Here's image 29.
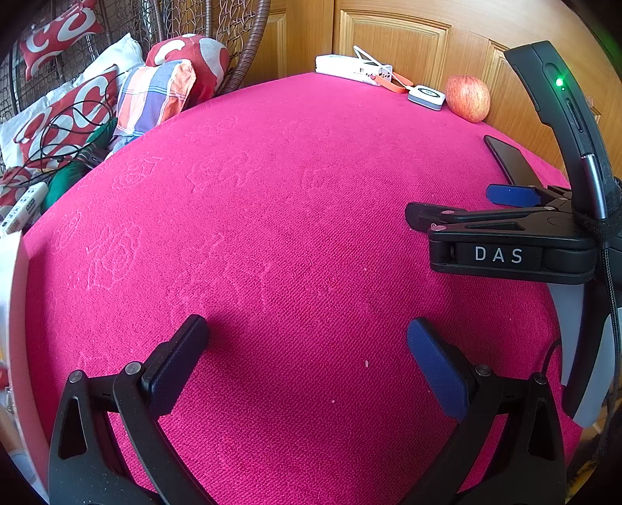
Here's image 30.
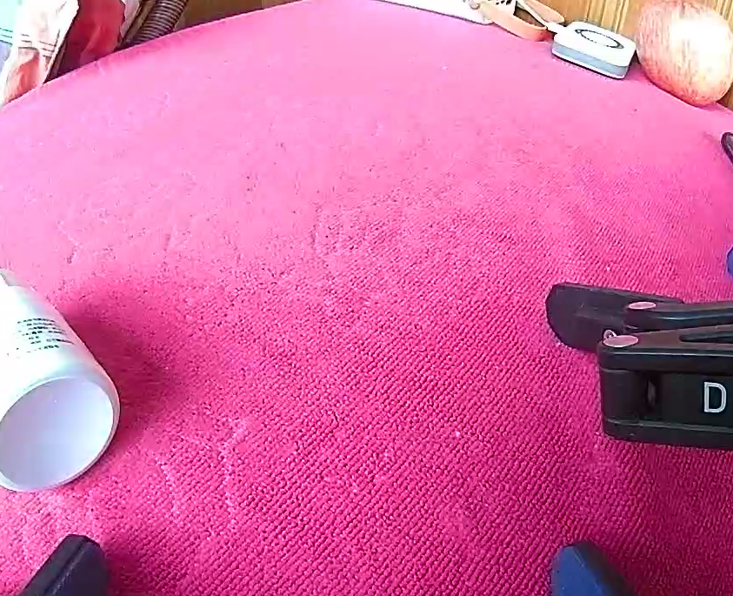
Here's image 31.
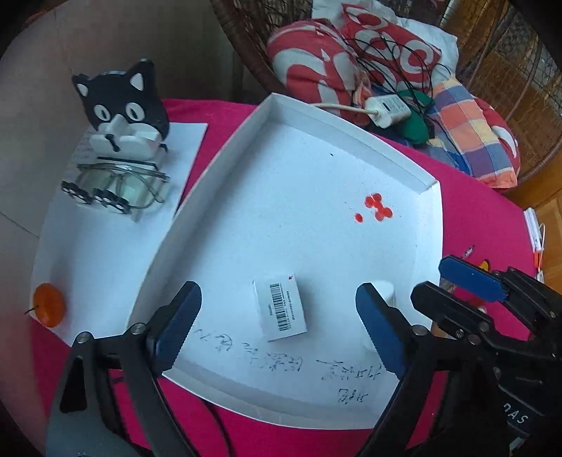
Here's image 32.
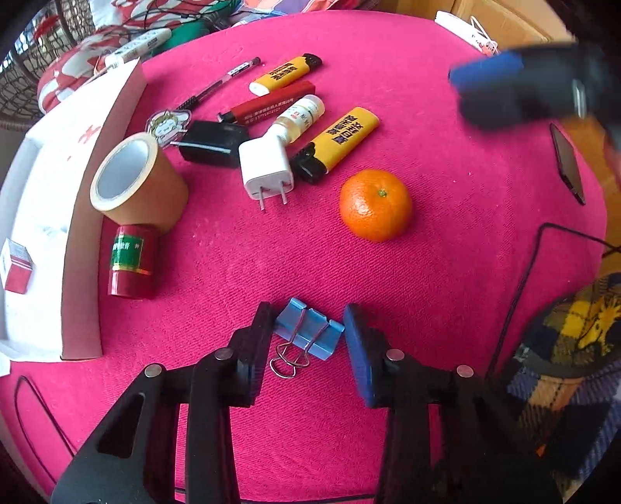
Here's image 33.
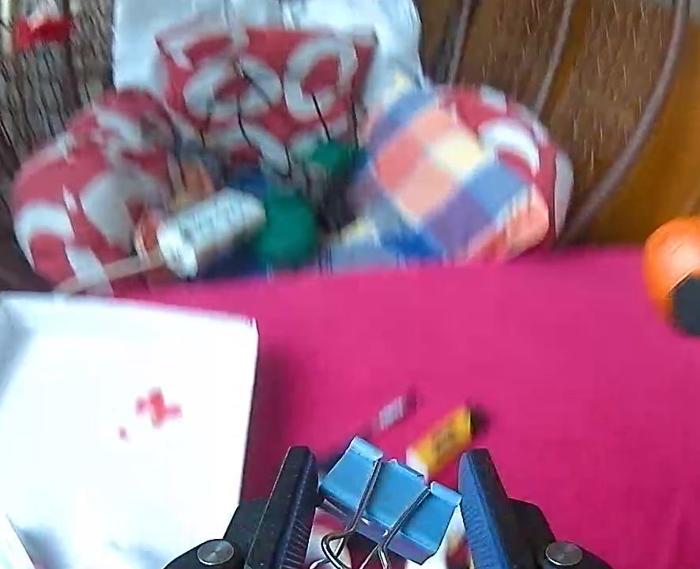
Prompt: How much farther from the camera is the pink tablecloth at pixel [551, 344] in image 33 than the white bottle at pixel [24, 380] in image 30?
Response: 388 mm

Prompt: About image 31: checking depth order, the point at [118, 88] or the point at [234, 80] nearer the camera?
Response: The point at [118, 88]

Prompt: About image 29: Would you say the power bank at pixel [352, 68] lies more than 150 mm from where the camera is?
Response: Yes

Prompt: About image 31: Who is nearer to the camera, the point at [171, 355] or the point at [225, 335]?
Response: The point at [171, 355]

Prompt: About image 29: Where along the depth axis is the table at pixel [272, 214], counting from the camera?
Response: 147 mm

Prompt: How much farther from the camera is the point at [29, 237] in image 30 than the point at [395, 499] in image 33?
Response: 65 mm

